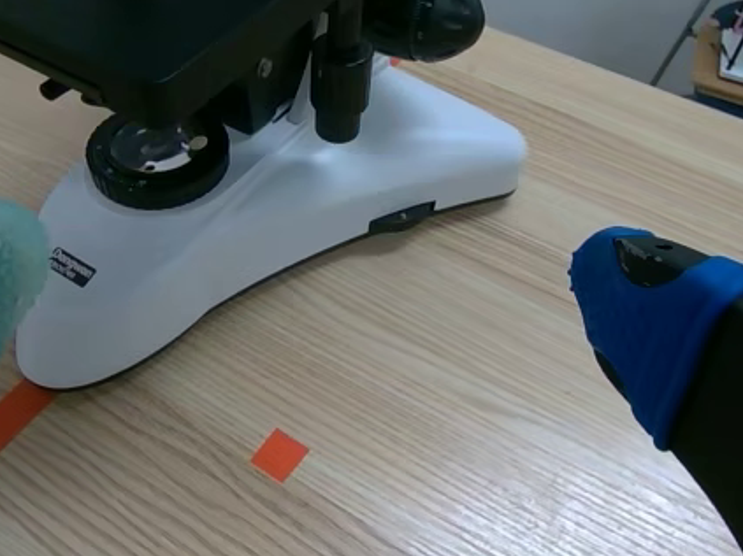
What does the stage knob measure across?
=> 2.5 centimeters.
depth of the stage knob
=> 29.8 centimeters.
